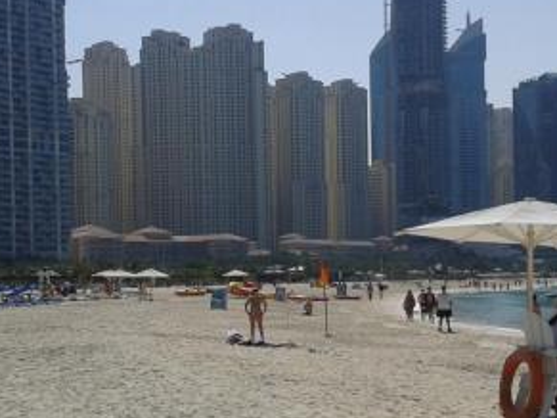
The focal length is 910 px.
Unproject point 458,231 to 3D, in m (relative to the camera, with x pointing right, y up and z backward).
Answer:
(1.72, -0.22, -8.74)

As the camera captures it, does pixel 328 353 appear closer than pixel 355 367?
No

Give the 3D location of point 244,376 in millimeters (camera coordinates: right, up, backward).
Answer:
(-473, -2304, -12339)

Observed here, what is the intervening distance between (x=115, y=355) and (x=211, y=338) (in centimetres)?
666

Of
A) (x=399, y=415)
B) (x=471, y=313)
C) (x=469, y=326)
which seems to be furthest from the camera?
(x=471, y=313)

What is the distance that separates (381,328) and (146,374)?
17.8 metres

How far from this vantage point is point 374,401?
10249 millimetres

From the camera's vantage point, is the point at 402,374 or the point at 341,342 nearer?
the point at 402,374

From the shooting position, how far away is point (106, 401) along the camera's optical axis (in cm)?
992

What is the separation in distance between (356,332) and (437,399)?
15847mm

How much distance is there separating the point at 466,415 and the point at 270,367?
16.2 feet

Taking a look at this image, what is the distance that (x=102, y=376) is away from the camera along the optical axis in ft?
39.2

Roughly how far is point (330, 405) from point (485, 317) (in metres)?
38.4

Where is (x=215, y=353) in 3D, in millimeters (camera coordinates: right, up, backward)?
(-1108, -2542, -15793)

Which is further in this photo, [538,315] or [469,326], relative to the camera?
[469,326]

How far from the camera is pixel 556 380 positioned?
7447 mm

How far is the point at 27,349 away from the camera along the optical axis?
15452mm

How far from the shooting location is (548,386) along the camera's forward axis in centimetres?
751

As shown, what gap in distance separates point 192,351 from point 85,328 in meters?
6.50

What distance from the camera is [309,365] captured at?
47.5 ft

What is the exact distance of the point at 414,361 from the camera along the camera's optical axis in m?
16.4

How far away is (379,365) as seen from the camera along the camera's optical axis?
49.4 ft

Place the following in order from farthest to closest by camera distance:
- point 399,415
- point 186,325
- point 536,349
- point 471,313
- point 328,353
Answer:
point 471,313, point 186,325, point 328,353, point 399,415, point 536,349
